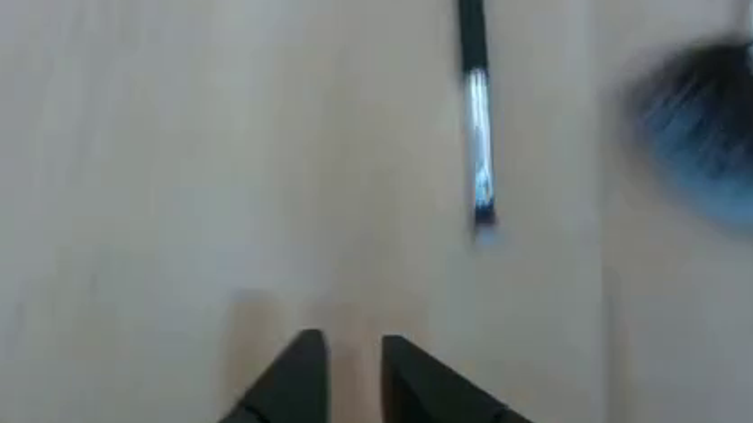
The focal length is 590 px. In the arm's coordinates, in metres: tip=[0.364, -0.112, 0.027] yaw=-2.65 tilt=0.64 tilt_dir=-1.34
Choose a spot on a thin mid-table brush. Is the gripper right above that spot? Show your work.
Thin mid-table brush: pixel (474, 92)
Going straight down, the gripper lands at: (348, 364)
Error right in the image ≈ 0.031 m
Error up in the image ≈ 0.065 m
Image right, in the arm's axes = (cos(yaw), sin(yaw)) = (cos(-2.65), sin(-2.65)) = (-0.882, -0.472)
Image up, in the arm's axes = (-sin(yaw), cos(yaw)) = (0.472, -0.882)
Move = error right × image right + error up × image up = 0.031 × (-0.882, -0.472) + 0.065 × (0.472, -0.882) = (0.003, -0.072) m
Goal = tip + move = (0.364, -0.112) + (0.003, -0.072) = (0.367, -0.184) m
Distance to move = √(0.003² + (-0.072)²) = 0.072 m
Lined up (within 0.02 m)? 0.072 ≥ 0.02, so no
